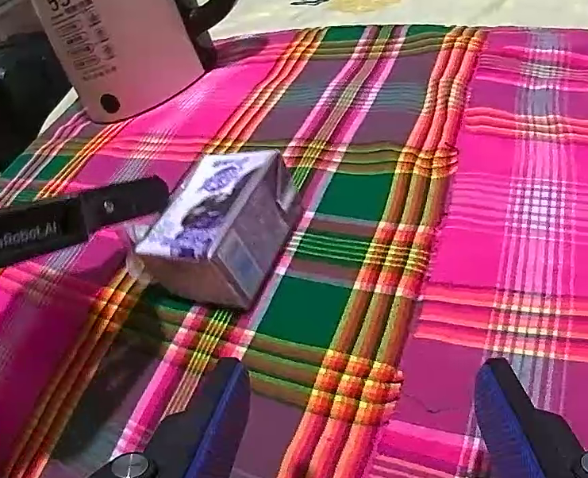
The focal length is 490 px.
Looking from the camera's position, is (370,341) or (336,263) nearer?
(370,341)

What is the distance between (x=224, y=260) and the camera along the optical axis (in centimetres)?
20.8

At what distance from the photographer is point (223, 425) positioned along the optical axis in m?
0.096

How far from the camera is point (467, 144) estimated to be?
255mm

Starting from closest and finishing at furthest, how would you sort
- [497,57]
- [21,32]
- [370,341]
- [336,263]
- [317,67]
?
[370,341]
[336,263]
[497,57]
[317,67]
[21,32]

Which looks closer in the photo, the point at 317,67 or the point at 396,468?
the point at 396,468

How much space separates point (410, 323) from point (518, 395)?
0.322 ft

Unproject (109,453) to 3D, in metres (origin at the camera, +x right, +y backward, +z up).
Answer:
(-0.083, -0.189, -0.092)

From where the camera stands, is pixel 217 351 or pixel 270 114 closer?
pixel 217 351

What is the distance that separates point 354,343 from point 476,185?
0.103m

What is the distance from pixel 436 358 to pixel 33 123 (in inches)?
37.87

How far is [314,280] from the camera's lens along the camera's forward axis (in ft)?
0.733

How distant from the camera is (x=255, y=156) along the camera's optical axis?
0.240 metres

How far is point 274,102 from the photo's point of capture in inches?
13.69

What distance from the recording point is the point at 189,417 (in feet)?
0.310

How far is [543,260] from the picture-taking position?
192mm

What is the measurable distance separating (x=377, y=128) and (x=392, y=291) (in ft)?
0.413

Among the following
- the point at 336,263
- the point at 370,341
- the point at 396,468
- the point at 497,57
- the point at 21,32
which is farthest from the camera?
the point at 21,32

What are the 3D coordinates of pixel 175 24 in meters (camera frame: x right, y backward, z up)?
(-0.106, -0.387, 0.184)

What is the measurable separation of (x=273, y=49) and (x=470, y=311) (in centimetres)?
31.6

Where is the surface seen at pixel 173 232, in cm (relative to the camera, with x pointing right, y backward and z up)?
(-5.5, -22.0, 0.3)

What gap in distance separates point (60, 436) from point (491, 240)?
0.222m

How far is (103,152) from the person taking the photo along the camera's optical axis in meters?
0.373
